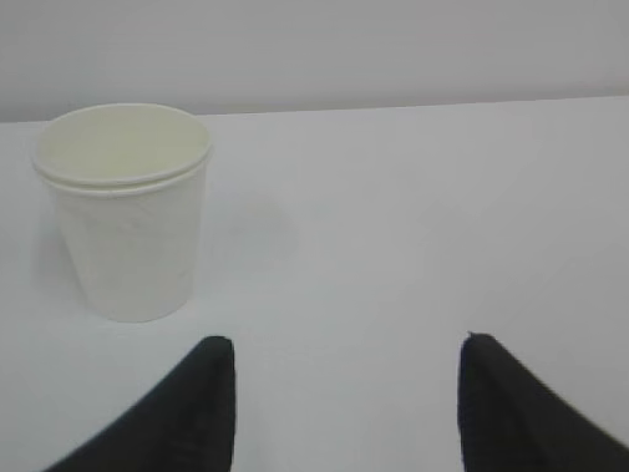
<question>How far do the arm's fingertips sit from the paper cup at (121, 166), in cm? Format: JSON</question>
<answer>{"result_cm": 21.1}</answer>
